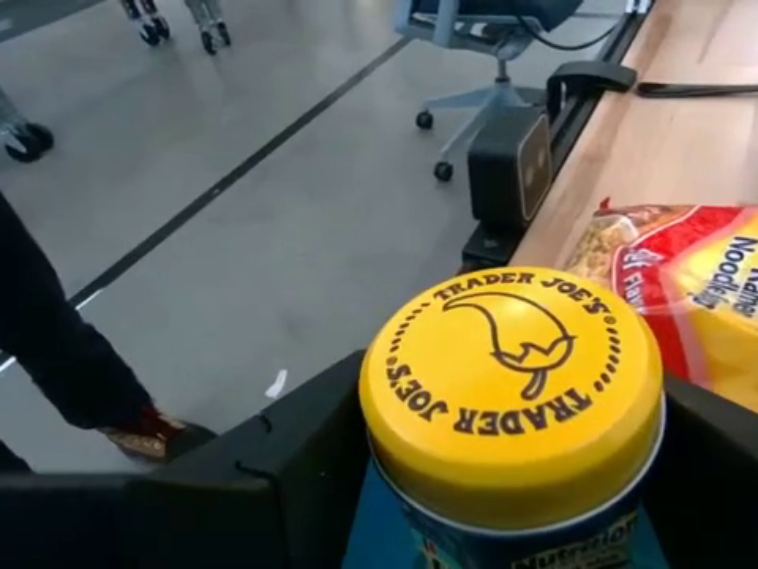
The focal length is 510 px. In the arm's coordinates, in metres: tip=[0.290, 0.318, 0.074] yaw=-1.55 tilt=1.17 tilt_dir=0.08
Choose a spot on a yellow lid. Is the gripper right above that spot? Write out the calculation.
Yellow lid: pixel (514, 394)
Going straight down, the gripper lands at: (497, 374)
Error right in the picture: about 0.002 m
Error up in the picture: about -0.025 m
Picture right, in the arm's axes = (cos(yaw), sin(yaw)) = (cos(-1.55), sin(-1.55)) = (0.021, -1.000)
Picture up, in the arm's axes = (-sin(yaw), cos(yaw)) = (1.000, 0.021)
Move = error right * picture right + error up * picture up = 0.002 * (0.021, -1.000) + (-0.025) * (1.000, 0.021) = (-0.025, -0.003) m
Goal = tip + move = (0.290, 0.318) + (-0.025, -0.003) = (0.265, 0.315) m
Distance to move = sqrt((-0.025)^2 + (-0.003)^2) = 0.025 m
Lined up (within 0.02 m)? 0.025 >= 0.02, so no
